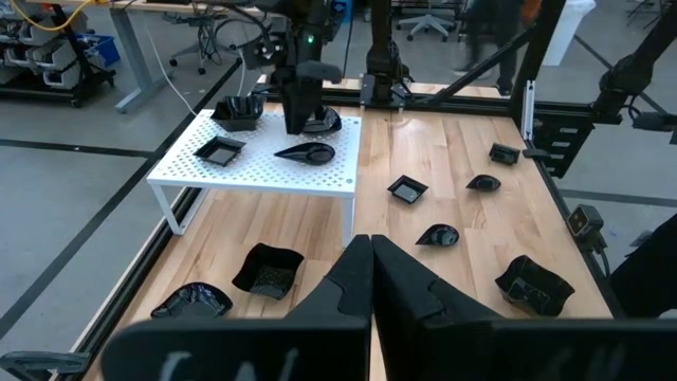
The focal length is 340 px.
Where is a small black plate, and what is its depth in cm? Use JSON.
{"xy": [407, 189], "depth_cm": 70.0}
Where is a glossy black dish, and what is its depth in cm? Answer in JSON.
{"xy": [267, 274], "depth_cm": 53.1}
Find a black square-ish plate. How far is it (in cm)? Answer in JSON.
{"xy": [219, 149], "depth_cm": 55.2}
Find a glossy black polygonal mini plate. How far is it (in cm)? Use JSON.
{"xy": [534, 289], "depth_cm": 50.6}
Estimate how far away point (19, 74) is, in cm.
274.6
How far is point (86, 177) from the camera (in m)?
2.026
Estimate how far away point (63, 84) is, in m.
2.551
